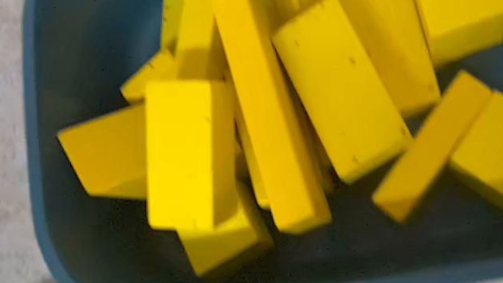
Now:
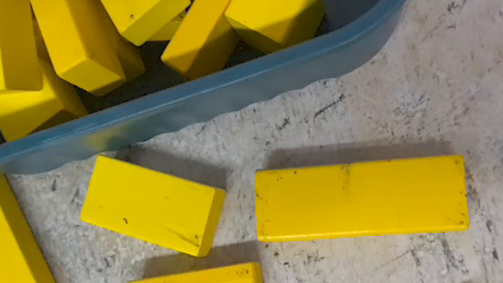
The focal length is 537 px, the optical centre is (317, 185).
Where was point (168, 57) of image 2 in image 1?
[380, 199]
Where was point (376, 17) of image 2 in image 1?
out of view
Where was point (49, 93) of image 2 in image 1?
[242, 220]
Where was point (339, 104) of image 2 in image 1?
out of view
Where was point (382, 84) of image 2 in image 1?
out of view
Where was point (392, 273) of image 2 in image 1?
out of view
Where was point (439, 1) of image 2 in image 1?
out of view
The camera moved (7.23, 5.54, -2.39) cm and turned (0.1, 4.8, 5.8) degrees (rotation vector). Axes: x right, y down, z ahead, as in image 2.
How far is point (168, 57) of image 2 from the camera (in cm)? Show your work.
Match in image 1: (380, 199)
Lens distortion: small, but non-square pixels can throw off triangulation
Estimated depth ≈ 23.1 cm
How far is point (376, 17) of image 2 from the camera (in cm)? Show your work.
Match in image 1: out of view, so can't triangulate
Estimated depth ≈ 18.4 cm
